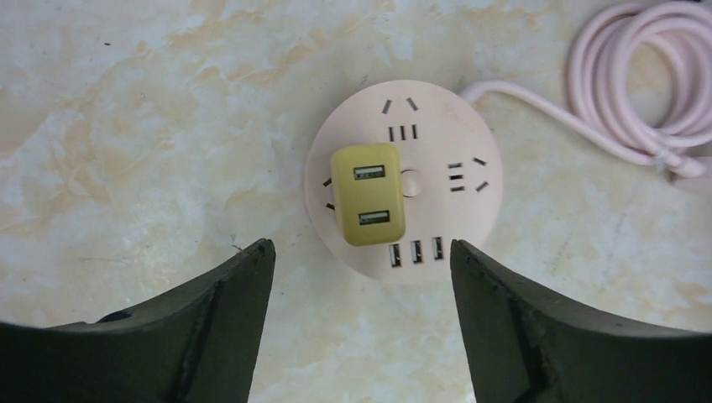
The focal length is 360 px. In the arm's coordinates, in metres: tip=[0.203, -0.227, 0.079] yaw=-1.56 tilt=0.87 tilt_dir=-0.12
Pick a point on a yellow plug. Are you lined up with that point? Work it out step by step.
Yellow plug: at (367, 184)
Spot straight below the gripper: (361, 248)
Offset right in the image ≈ 0.001 m
Offset up in the image ≈ 0.026 m
Image right, in the arm's axes = (cos(yaw), sin(yaw)) = (cos(-1.56), sin(-1.56)) = (0.011, -1.000)
Image up, in the arm's axes = (-sin(yaw), cos(yaw)) = (1.000, 0.011)
Move = offset right × image right + offset up × image up = 0.001 × (0.011, -1.000) + 0.026 × (1.000, 0.011) = (0.026, -0.001) m
New position = tip + move = (0.203, -0.227) + (0.026, -0.001) = (0.229, -0.228) m
Distance to move = √(0.026² + (-0.001)²) = 0.026 m
Lined up (within 0.02 m)? 0.026 ≥ 0.02, so no
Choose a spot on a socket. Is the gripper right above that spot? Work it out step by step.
Socket: at (406, 113)
Spot straight below the gripper: (361, 248)
Offset right in the image ≈ 0.029 m
Offset up in the image ≈ 0.065 m
Image right, in the arm's axes = (cos(yaw), sin(yaw)) = (cos(-1.56), sin(-1.56)) = (0.011, -1.000)
Image up, in the arm's axes = (-sin(yaw), cos(yaw)) = (1.000, 0.011)
Move = offset right × image right + offset up × image up = 0.029 × (0.011, -1.000) + 0.065 × (1.000, 0.011) = (0.065, -0.028) m
New position = tip + move = (0.203, -0.227) + (0.065, -0.028) = (0.268, -0.255) m
Distance to move = √(0.065² + (-0.028)²) = 0.071 m
Lined up (within 0.02 m)? 0.071 ≥ 0.02, so no
